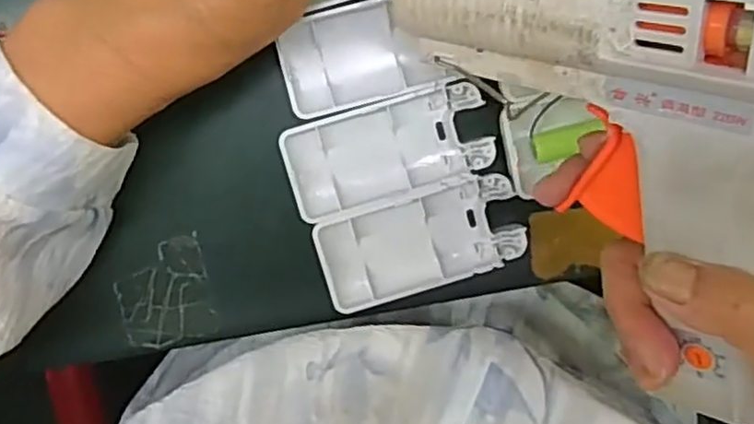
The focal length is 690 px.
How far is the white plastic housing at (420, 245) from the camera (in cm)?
32.9
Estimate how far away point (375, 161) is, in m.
0.32
